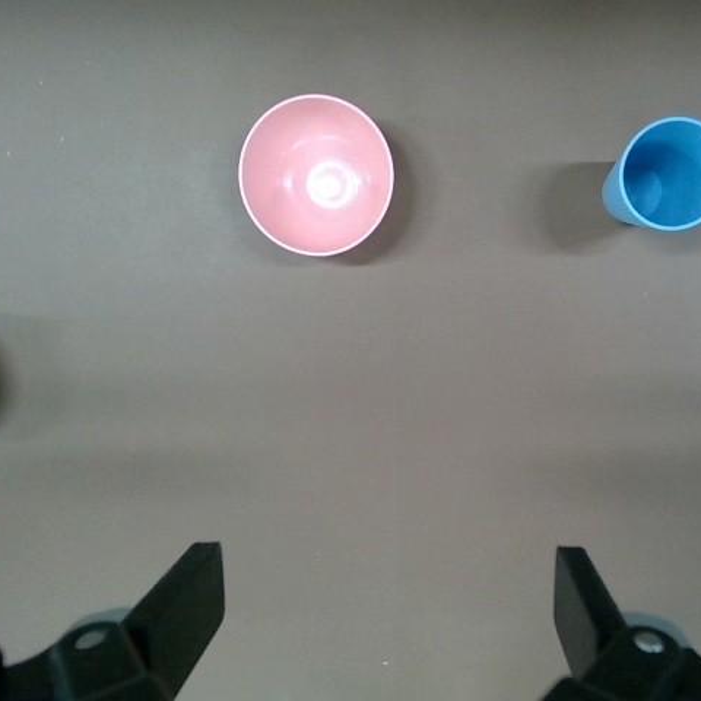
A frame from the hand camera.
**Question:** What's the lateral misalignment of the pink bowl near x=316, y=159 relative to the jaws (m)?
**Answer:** Left by 0.093 metres

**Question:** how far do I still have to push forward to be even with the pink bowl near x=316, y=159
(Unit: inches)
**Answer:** 15.2 inches

